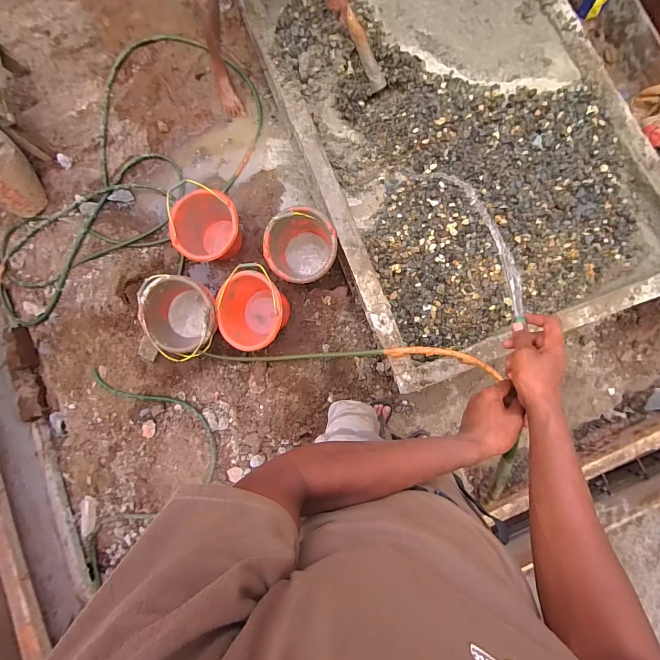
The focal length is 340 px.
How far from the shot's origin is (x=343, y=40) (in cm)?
141.9

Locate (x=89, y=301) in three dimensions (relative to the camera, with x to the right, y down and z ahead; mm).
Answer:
(-1107, -131, 1569)

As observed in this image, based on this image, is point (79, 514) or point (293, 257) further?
point (79, 514)

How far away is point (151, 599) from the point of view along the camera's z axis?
17.8 cm

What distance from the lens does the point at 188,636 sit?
0.501ft

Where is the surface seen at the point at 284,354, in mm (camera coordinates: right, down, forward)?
(-197, 107, 1457)

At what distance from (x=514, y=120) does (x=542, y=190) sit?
32.0 cm

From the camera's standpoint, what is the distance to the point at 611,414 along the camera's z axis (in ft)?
5.485

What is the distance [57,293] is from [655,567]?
2820 mm

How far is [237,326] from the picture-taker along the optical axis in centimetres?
142.5

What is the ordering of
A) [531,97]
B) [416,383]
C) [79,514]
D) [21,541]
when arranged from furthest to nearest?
[79,514] > [21,541] > [531,97] > [416,383]

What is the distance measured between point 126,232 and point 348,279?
1.089 meters

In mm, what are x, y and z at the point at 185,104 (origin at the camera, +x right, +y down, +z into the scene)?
(-736, -1153, 1735)

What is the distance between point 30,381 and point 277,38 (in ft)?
6.867

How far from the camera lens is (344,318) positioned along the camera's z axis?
140.2 centimetres

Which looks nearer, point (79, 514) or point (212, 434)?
point (212, 434)

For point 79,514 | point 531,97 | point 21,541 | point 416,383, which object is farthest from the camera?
point 79,514

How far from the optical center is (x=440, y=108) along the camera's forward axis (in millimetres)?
1395

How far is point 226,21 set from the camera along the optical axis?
1769 mm

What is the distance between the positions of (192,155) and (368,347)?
130.8cm

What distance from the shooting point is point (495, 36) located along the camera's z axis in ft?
4.744

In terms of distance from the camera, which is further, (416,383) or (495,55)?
(495,55)

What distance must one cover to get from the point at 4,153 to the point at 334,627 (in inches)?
79.78
